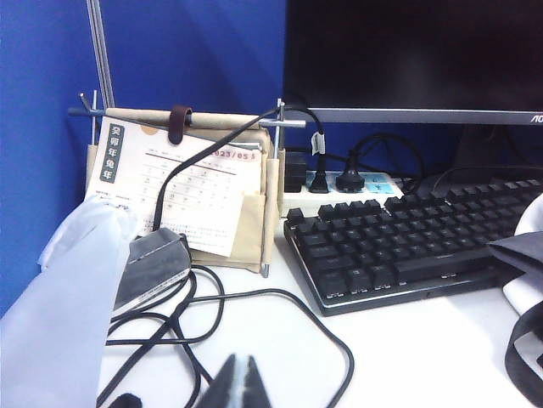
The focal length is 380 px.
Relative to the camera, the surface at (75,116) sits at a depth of 0.382 m.
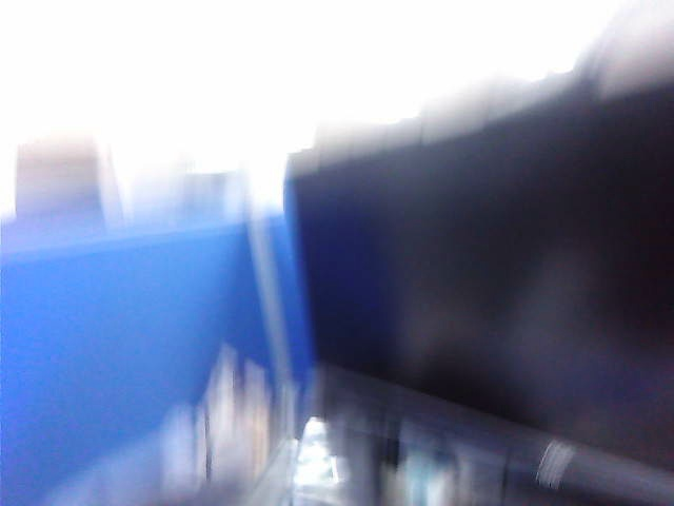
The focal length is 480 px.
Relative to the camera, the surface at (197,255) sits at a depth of 0.694 m.
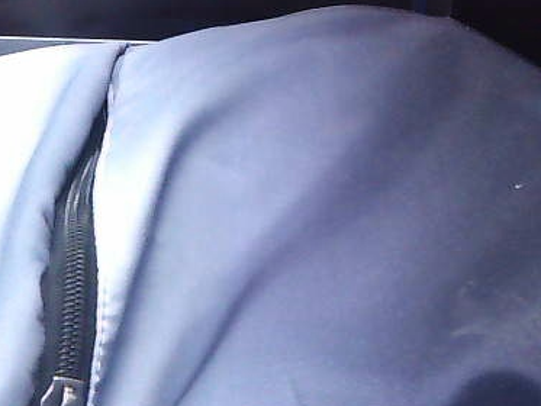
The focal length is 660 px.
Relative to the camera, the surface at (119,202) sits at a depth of 0.209 m.
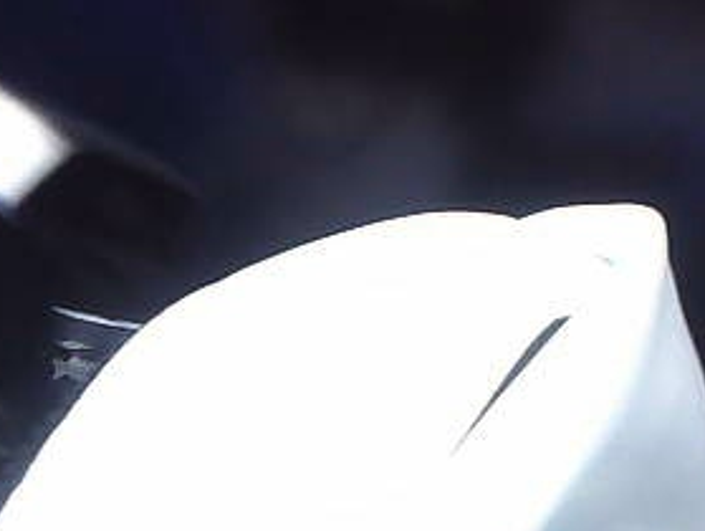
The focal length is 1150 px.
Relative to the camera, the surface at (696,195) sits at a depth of 0.331 m.
